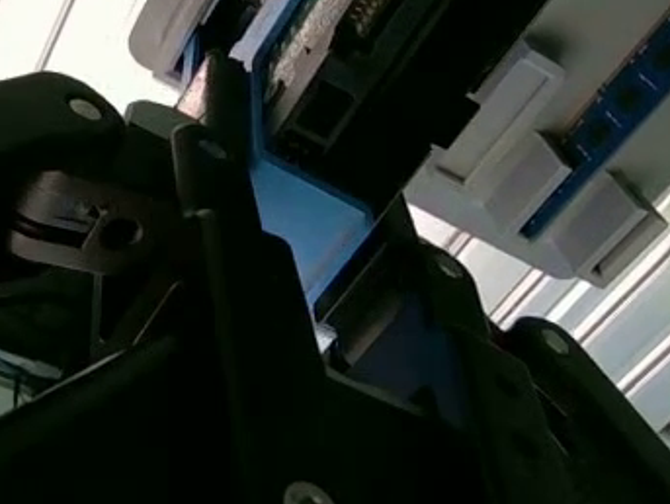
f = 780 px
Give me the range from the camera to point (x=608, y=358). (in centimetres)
37.4 centimetres
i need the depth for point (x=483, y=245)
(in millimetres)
329 millimetres
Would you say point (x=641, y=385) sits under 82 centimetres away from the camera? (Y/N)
Y
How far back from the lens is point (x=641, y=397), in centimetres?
39.1 centimetres
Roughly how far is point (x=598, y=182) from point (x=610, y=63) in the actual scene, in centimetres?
4.8 centimetres
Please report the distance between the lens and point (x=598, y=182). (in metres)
0.308 metres
